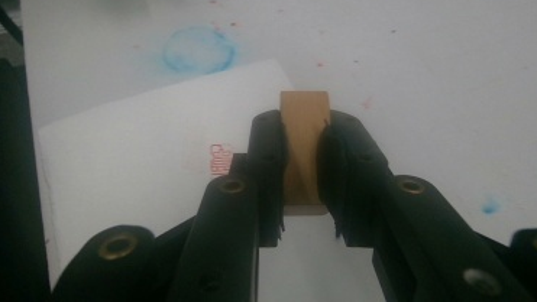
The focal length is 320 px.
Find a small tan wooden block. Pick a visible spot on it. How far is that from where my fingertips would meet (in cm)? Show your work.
Where the fingertips would meet: at (302, 146), depth ≈ 11.2 cm
Small tan wooden block: at (304, 104), depth ≈ 10.4 cm
Forward = object depth − fingertip depth = 10.4 − 11.2 = -0.8 cm
Right of the fingertips ≈ 0.0 cm
Down from the fingertips ≈ -1.4 cm
Distance = √(forward² + right² + down²) = √((-0.8)² + 0.0² + (-1.4)²) = 1.6 cm
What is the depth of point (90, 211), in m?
0.16
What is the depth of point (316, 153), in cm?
9.7
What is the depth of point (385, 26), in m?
0.26
